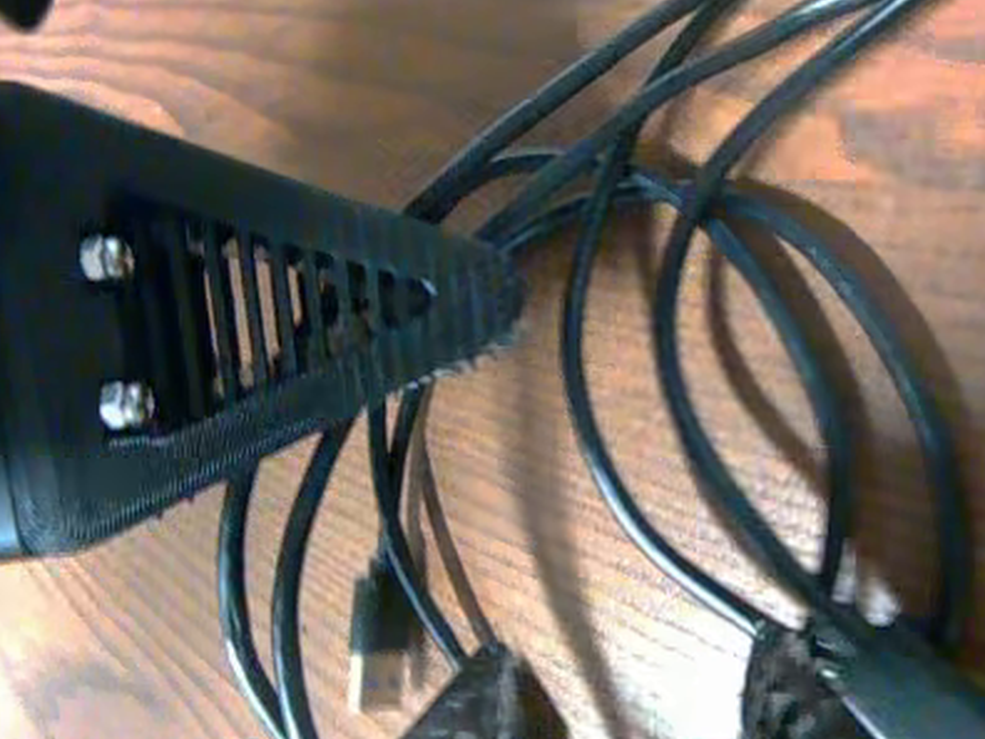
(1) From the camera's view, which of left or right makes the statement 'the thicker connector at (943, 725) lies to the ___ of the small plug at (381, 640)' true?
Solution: Right.
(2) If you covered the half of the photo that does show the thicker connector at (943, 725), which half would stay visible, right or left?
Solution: Left.
